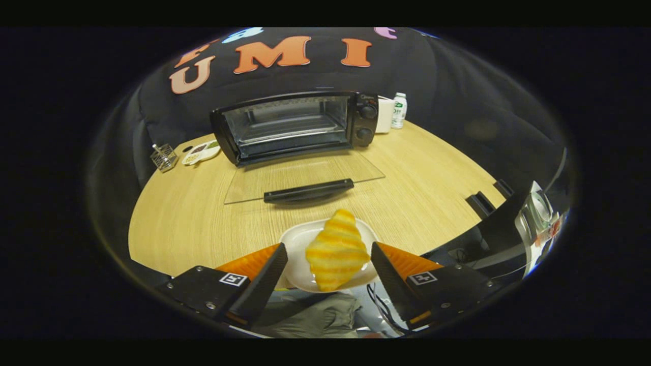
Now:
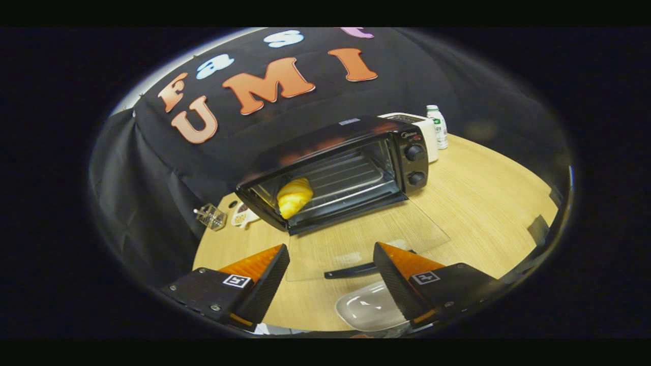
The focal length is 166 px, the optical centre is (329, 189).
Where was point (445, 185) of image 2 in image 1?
[389, 151]
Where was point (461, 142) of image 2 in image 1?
[416, 128]
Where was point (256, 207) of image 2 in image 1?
[219, 132]
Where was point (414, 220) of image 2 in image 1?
[355, 169]
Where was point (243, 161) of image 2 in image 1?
[209, 109]
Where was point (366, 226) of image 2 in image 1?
[310, 166]
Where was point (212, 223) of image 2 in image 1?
[163, 164]
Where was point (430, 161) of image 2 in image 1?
[380, 131]
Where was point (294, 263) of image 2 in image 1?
[237, 192]
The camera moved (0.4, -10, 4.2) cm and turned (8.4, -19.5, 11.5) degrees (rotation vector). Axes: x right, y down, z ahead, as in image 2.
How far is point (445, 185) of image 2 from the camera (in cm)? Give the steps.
Same point in image 1: (389, 151)
Lens distortion: too large to triangulate
Depth by eye ≈ 34.3 cm
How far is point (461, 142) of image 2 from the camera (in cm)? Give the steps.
Same point in image 1: (416, 128)
Lens distortion: too large to triangulate
Depth by eye ≈ 44.8 cm
